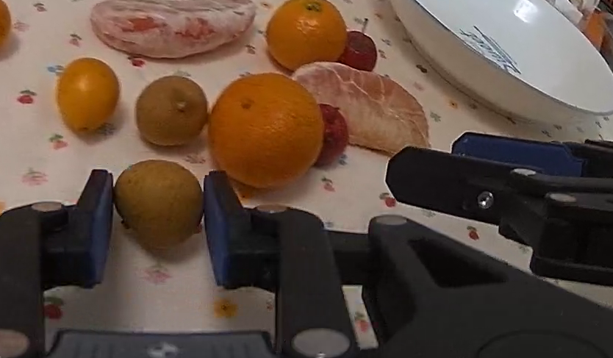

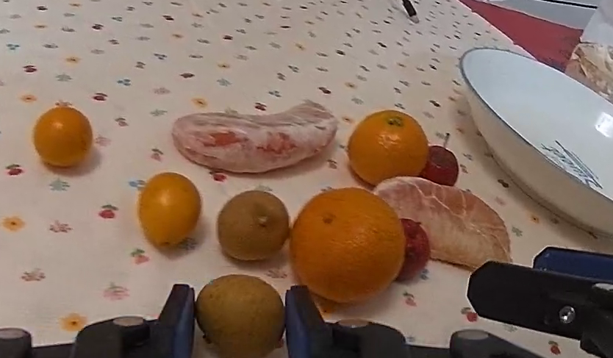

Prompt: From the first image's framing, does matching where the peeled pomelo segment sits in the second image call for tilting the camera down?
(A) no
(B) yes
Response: (A)

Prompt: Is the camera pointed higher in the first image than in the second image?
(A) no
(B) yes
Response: (A)

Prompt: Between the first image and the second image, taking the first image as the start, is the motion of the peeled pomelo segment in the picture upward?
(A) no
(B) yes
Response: (A)

